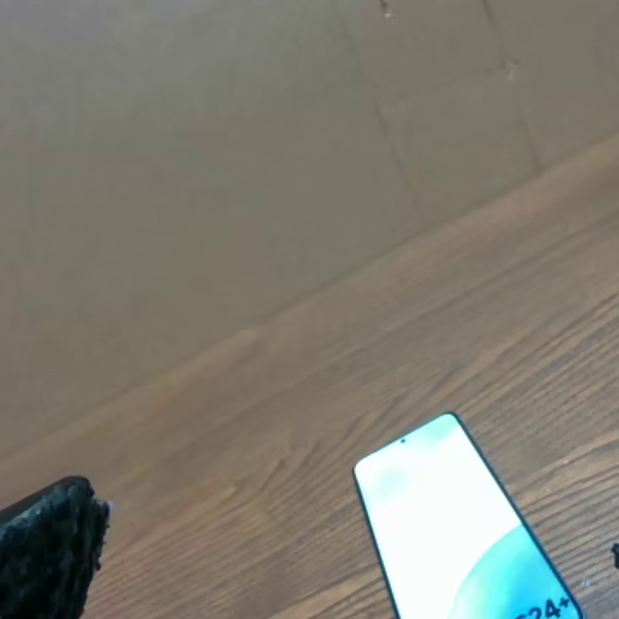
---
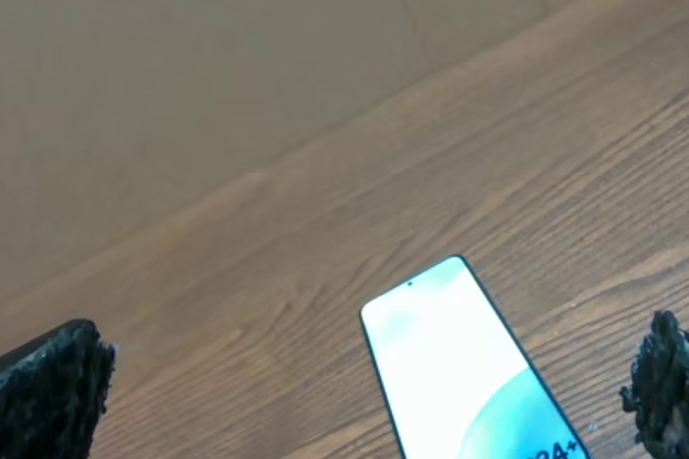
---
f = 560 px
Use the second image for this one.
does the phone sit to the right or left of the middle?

Right.

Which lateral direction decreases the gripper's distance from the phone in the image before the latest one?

Right.

